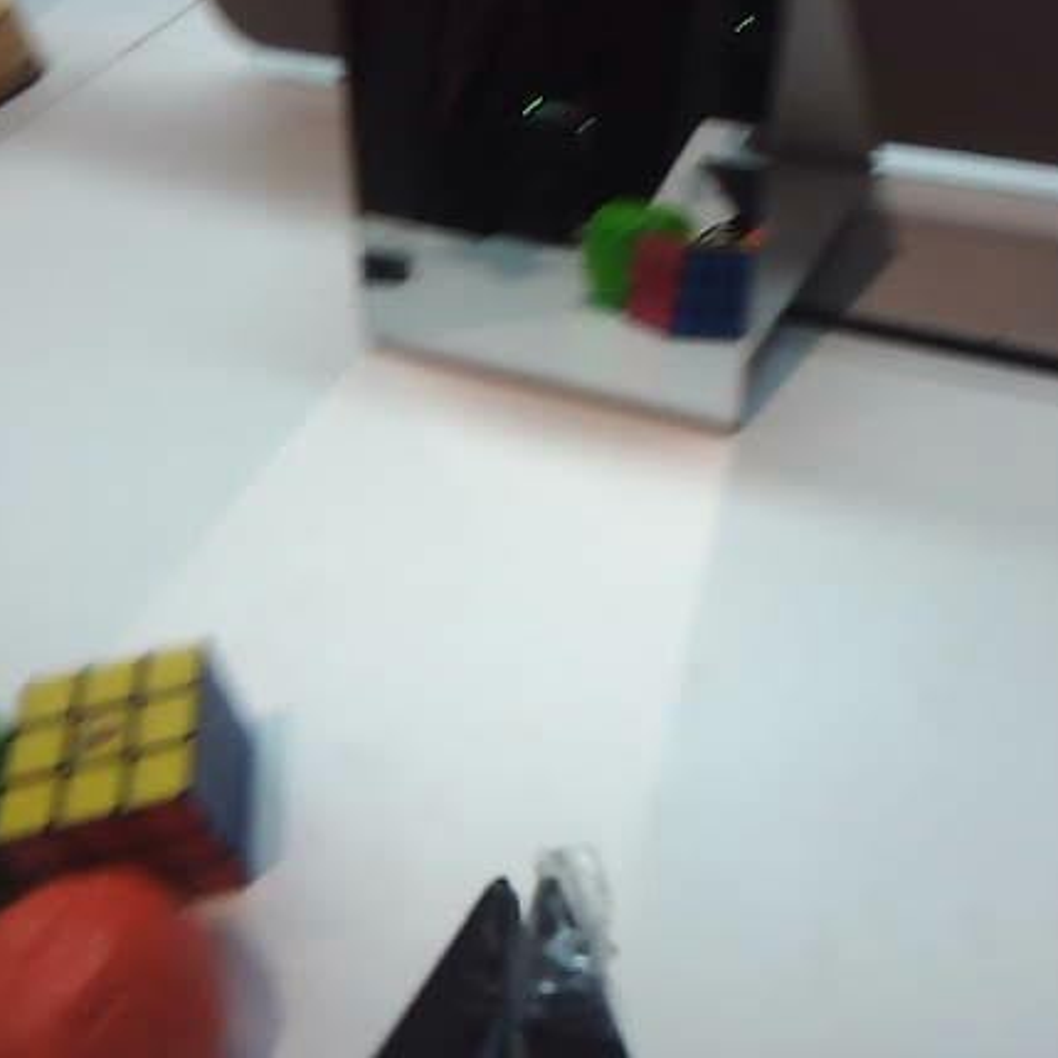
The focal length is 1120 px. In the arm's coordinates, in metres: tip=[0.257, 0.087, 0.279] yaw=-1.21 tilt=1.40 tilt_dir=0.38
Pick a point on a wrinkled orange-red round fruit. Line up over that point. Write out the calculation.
Wrinkled orange-red round fruit: pixel (92, 970)
Going straight down, the gripper lands: below the image
Offset right in the image ≈ -0.143 m
Offset up in the image ≈ 0.075 m
Image right, in the arm's axes = (cos(yaw), sin(yaw)) = (cos(-1.21), sin(-1.21)) = (0.353, -0.936)
Image up, in the arm's axes = (-sin(yaw), cos(yaw)) = (0.936, 0.353)
Move = offset right × image right + offset up × image up = -0.143 × (0.353, -0.936) + 0.075 × (0.936, 0.353) = (0.020, 0.160) m
Goal = tip + move = (0.257, 0.087) + (0.020, 0.160) = (0.277, 0.247) m
Length of the move = √(0.020² + 0.160²) = 0.161 m
Lined up before moving (within 0.02 m)? 0.161 ≥ 0.02, so no
